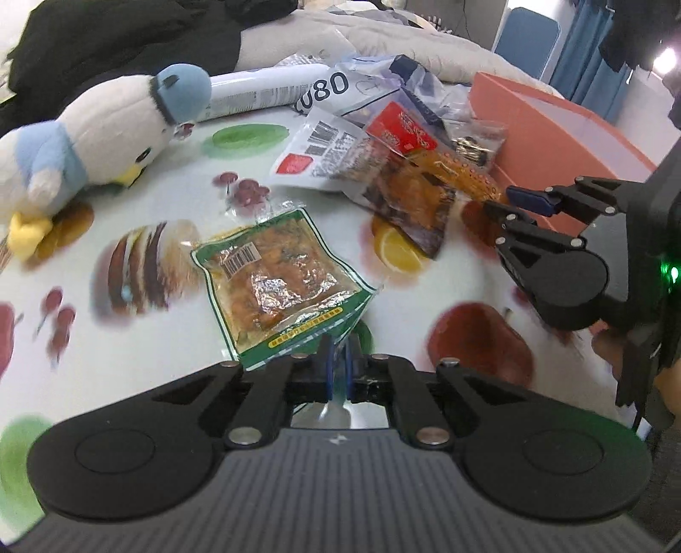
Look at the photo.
Prompt: I want the one farther from the camera, the fruit-print tablecloth located at (x=162, y=192) or the blue-and-white plush bird located at (x=85, y=141). Use a full sentence.
Response: Checking the fruit-print tablecloth located at (x=162, y=192) against the blue-and-white plush bird located at (x=85, y=141), the farther from the camera turns out to be the fruit-print tablecloth.

Prompt: I want the one farther from the camera, the spot at pixel (x=237, y=374) or the spot at pixel (x=101, y=332). Use a full sentence.
Response: Checking the spot at pixel (x=237, y=374) against the spot at pixel (x=101, y=332), the farther from the camera turns out to be the spot at pixel (x=101, y=332).

Prompt: I want the one farther from the camera, the spot at pixel (x=246, y=114) or the spot at pixel (x=543, y=380). Use a full sentence.
Response: Checking the spot at pixel (x=246, y=114) against the spot at pixel (x=543, y=380), the farther from the camera turns out to be the spot at pixel (x=246, y=114).

Prompt: I want the one farther from the camera, the spot at pixel (x=262, y=85) or the spot at pixel (x=424, y=355). Use a full sentence.
Response: Checking the spot at pixel (x=262, y=85) against the spot at pixel (x=424, y=355), the farther from the camera turns out to be the spot at pixel (x=262, y=85).

Prompt: What's the depth of the spot at pixel (x=107, y=361) in this frame? Round it. Use a full sentence.
Response: The range from the camera to the spot at pixel (x=107, y=361) is 16 centimetres.

